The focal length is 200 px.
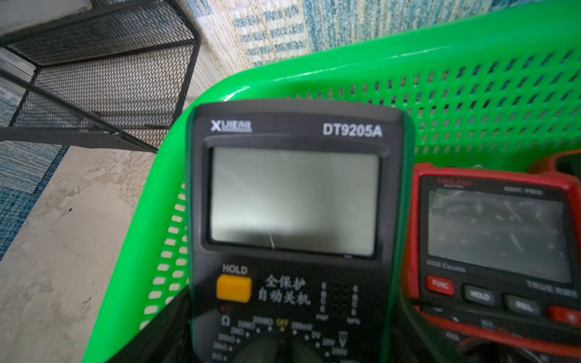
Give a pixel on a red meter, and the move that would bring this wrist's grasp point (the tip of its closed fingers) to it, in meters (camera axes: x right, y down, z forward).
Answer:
[496, 239], offset (0.110, -0.022, 0.012)

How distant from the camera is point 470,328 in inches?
3.79

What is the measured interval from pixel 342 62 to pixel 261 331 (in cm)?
13.9

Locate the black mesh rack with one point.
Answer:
(109, 79)

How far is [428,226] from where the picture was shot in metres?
0.12

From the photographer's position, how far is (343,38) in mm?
181

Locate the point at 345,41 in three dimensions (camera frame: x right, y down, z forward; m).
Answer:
(0.053, -0.117, 0.184)

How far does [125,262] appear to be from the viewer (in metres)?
0.12

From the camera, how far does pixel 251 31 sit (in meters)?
0.20

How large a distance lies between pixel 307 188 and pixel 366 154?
0.02 m

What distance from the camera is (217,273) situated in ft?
0.25

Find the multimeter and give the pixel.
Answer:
[295, 201]

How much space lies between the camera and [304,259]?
0.07 m

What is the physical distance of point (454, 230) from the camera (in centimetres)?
11.4

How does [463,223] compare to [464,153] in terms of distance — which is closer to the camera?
[463,223]

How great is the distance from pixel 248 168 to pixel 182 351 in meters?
0.07

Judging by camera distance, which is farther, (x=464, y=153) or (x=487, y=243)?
(x=464, y=153)

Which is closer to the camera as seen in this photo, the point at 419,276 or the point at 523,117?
the point at 419,276

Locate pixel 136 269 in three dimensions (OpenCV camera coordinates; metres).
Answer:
(-0.089, 0.049, 0.121)

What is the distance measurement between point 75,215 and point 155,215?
29.3 centimetres
